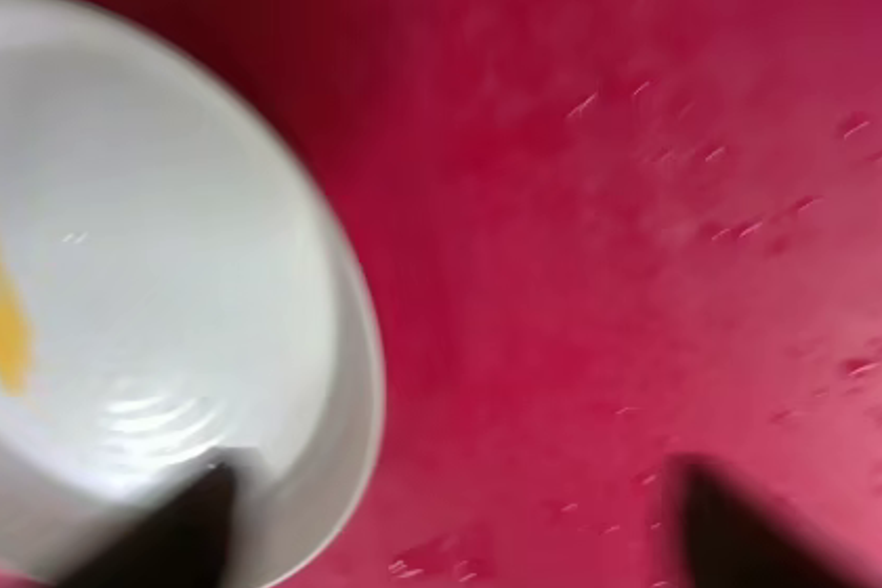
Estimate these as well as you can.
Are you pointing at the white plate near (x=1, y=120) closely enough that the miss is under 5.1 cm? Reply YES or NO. NO
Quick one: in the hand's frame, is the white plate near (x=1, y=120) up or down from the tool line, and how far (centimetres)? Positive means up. 2.2
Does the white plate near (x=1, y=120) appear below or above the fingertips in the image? above
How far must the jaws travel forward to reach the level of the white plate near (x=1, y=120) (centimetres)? 11.0
